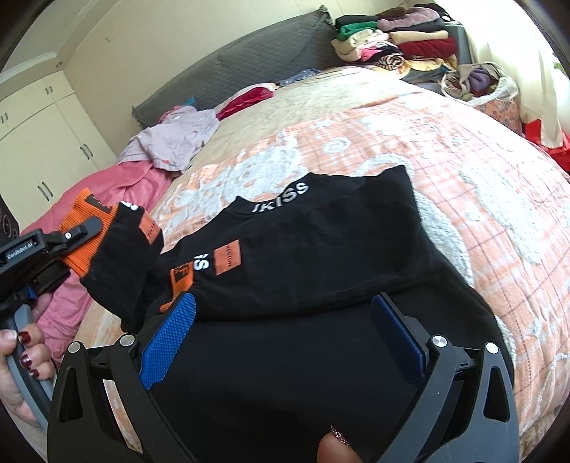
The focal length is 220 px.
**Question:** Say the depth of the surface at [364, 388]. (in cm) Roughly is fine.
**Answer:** That's 12 cm.

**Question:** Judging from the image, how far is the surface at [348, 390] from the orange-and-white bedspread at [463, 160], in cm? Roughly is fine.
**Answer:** About 34 cm.

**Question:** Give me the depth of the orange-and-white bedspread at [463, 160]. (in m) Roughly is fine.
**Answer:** About 0.24 m from the camera.

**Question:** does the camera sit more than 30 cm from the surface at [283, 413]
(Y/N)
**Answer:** N

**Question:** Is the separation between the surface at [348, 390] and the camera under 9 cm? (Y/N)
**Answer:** N

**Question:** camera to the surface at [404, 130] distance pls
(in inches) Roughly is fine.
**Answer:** Looks like 14 in.

